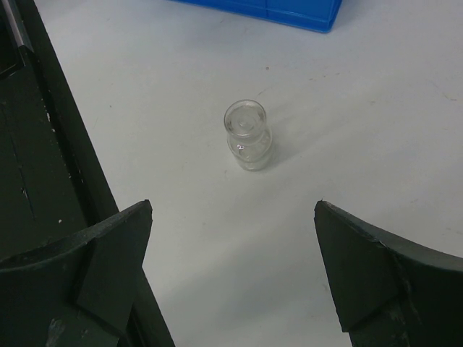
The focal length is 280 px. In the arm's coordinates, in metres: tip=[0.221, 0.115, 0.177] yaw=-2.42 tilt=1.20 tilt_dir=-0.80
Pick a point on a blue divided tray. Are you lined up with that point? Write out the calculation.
Blue divided tray: at (314, 14)
Spot straight below the gripper: (254, 237)
Error right in the image ≈ 0.083 m
Error up in the image ≈ 0.260 m
Image right, in the arm's axes = (cos(yaw), sin(yaw)) = (cos(-2.42), sin(-2.42)) = (-0.751, -0.661)
Image up, in the arm's axes = (-sin(yaw), cos(yaw)) = (0.661, -0.751)
Move = error right × image right + error up × image up = 0.083 × (-0.751, -0.661) + 0.260 × (0.661, -0.751) = (0.110, -0.250) m
Goal = tip + move = (0.221, 0.115) + (0.110, -0.250) = (0.331, -0.135) m
Length of the move = √(0.110² + (-0.250)²) = 0.273 m
Lined up (within 0.02 m)? 0.273 ≥ 0.02, so no
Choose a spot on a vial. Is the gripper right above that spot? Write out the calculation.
Vial: at (249, 133)
Spot straight below the gripper: (254, 237)
Error right in the image ≈ 0.004 m
Error up in the image ≈ 0.082 m
Image right, in the arm's axes = (cos(yaw), sin(yaw)) = (cos(-2.42), sin(-2.42)) = (-0.751, -0.661)
Image up, in the arm's axes = (-sin(yaw), cos(yaw)) = (0.661, -0.751)
Move = error right × image right + error up × image up = 0.004 × (-0.751, -0.661) + 0.082 × (0.661, -0.751) = (0.051, -0.064) m
Goal = tip + move = (0.221, 0.115) + (0.051, -0.064) = (0.272, 0.051) m
Length of the move = √(0.051² + (-0.064)²) = 0.082 m
Lined up (within 0.02 m)? 0.082 ≥ 0.02, so no
